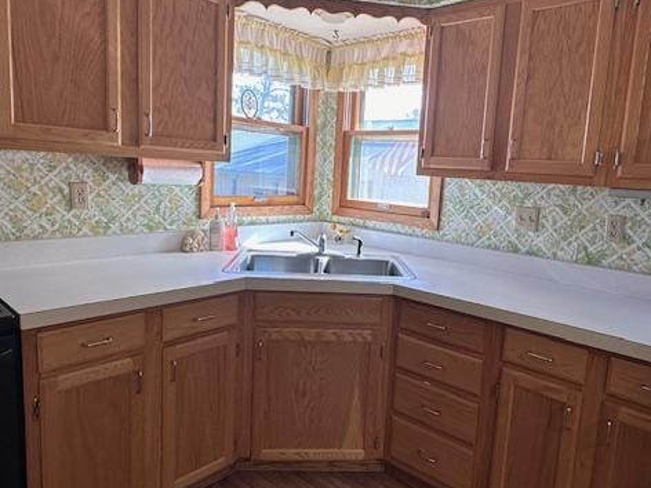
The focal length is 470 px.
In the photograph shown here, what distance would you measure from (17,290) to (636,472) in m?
2.12

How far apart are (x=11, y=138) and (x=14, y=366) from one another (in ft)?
2.48

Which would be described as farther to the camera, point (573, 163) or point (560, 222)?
point (560, 222)

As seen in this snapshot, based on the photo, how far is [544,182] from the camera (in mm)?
1853

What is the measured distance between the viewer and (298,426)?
7.17ft

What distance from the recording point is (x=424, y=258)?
2611mm

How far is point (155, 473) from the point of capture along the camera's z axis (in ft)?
6.18

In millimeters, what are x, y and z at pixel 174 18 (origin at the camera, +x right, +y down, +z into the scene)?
(-624, -942, 1998)

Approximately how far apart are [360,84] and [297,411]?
1929 mm

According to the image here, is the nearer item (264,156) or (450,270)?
(450,270)

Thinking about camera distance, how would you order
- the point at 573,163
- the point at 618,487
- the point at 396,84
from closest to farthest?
the point at 618,487 → the point at 573,163 → the point at 396,84

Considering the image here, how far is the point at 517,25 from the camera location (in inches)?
74.1

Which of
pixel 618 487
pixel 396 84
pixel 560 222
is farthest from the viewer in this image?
pixel 396 84

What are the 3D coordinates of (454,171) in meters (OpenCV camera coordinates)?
(0.60, -0.34, 2.15)

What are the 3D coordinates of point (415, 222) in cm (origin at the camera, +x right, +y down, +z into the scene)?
(53, -13, 273)

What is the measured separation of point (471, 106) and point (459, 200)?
0.60 metres

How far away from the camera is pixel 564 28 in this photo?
5.73 ft

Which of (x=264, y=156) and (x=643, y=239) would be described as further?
(x=264, y=156)

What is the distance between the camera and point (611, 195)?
1.79 m

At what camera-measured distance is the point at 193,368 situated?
194 centimetres

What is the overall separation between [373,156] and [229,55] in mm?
1150

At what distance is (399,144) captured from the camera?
9.45ft

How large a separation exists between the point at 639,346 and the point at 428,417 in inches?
36.4
